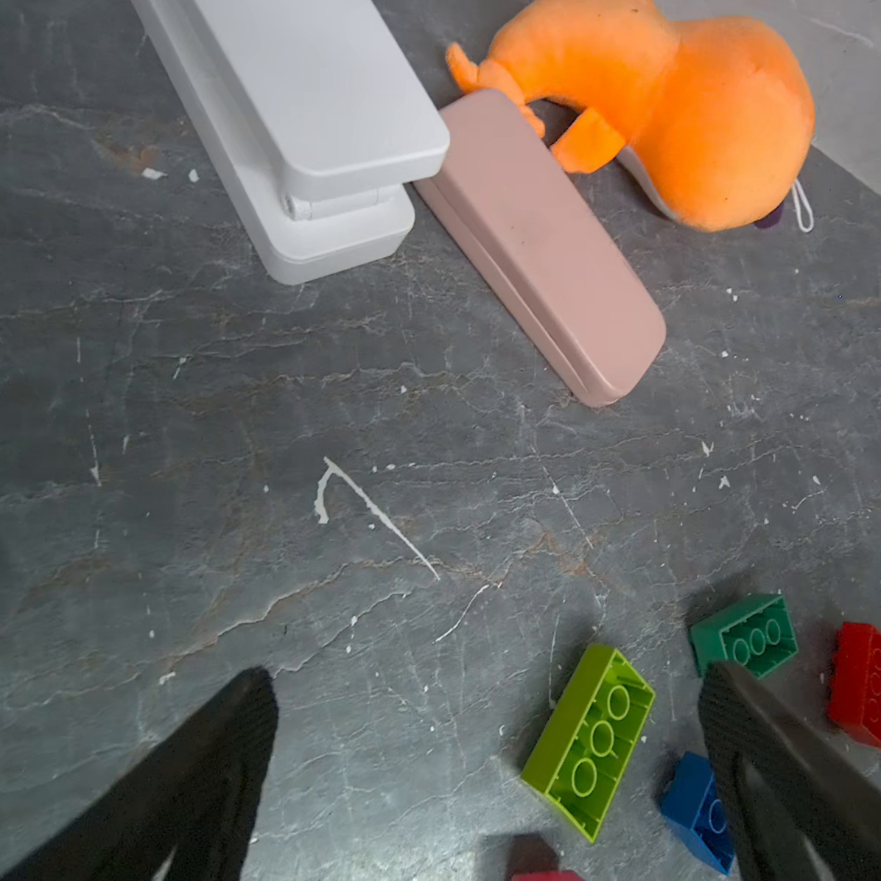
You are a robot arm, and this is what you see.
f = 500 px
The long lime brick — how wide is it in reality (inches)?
1.6 in
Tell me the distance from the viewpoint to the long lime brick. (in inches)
8.4 in
